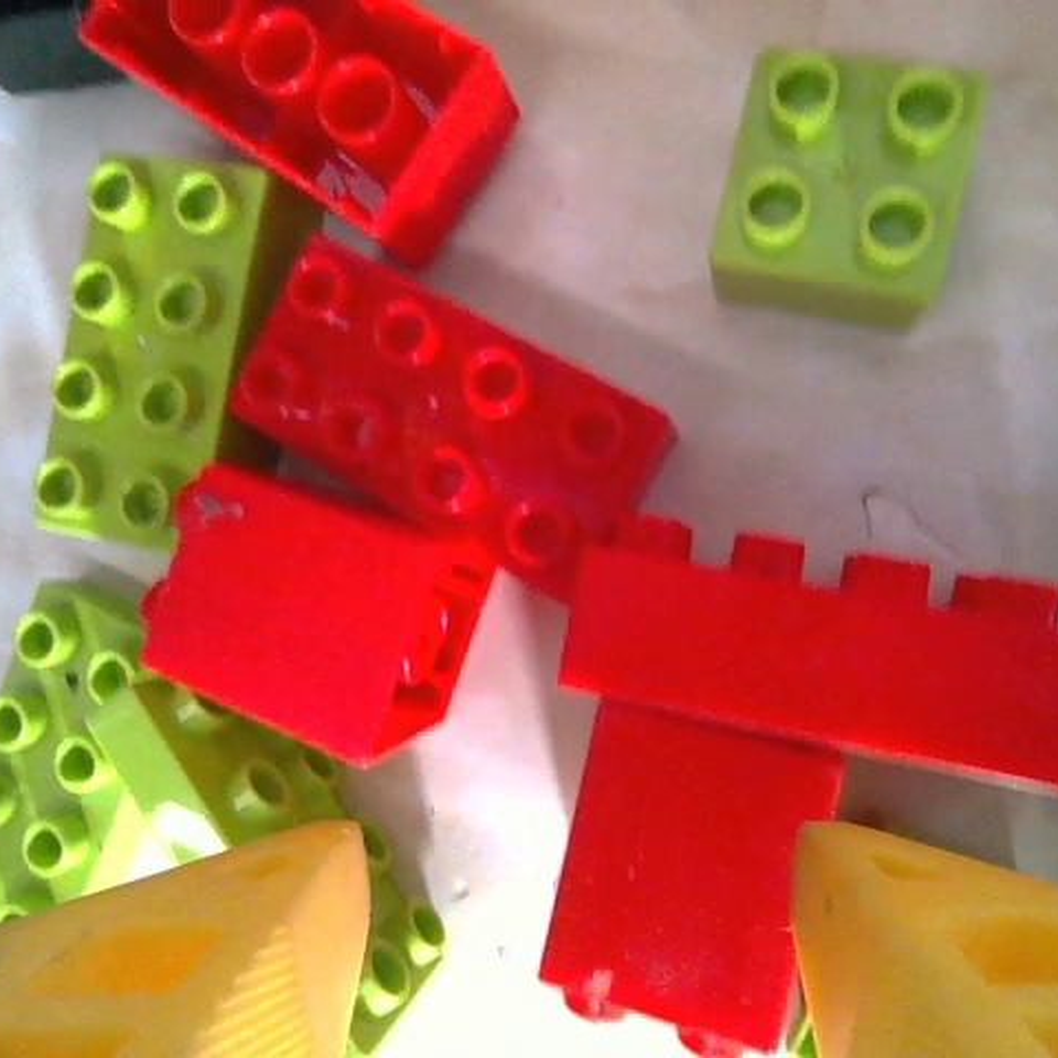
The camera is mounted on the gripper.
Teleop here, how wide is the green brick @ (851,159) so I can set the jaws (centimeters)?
Roughly 3.1 cm.
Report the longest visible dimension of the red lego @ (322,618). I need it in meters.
0.046 m, roughly.
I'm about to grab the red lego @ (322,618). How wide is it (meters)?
Somewhere near 0.032 m.
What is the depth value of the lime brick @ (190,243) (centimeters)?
13.8 cm, roughly.
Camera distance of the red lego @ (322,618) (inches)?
4.7 in or so.
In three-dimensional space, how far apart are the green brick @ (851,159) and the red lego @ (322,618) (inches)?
About 3.8 in.
